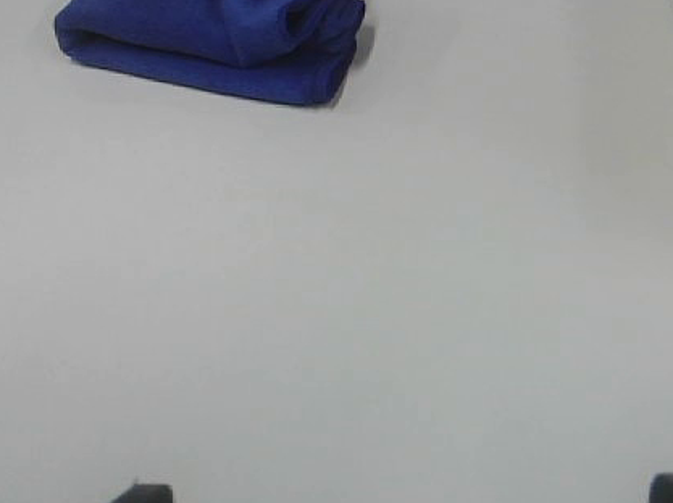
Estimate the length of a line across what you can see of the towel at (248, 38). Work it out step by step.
Actual size ~ 18.1 cm
Opposite edges: (57, 38), (357, 38)
Size in the image = 357 - 57 = 300 px
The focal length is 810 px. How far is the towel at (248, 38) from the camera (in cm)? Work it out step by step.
Distance = focal length * actual size / size in the image = 810 * 18.1 / 300 = 48.9 cm
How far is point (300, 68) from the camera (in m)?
0.483
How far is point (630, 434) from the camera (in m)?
0.382
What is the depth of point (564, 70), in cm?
52.5
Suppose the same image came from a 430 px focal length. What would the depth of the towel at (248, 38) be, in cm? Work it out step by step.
Distance = focal length * actual size / size in the image = 430 * 18.1 / 300 = 25.9 cm
